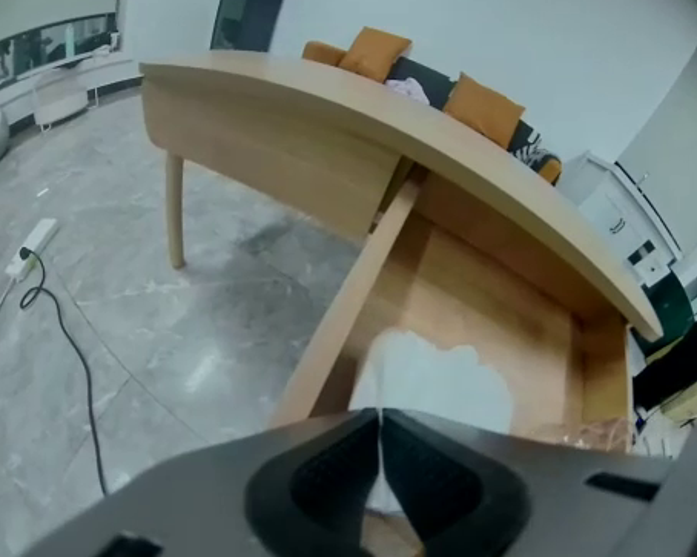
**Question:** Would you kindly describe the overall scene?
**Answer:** A gripper is positioned over an open wooden drawer with a white item inside. The drawer belongs to a light wooden table on a grey, marble-like floor. Behind it are a sofa with cushions, pale walls and some white furniture.

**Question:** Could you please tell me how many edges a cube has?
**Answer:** A cube has twelve edges.

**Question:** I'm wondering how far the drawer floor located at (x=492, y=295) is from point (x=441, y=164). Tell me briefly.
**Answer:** Just about 16.1 cm.

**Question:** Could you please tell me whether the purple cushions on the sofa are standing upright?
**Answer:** The cushions are orange, not purple.

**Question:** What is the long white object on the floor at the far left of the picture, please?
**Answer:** A power strip with a black cable plugged in.

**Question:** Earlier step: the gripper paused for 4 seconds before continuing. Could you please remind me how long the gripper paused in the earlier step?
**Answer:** 4 seconds.

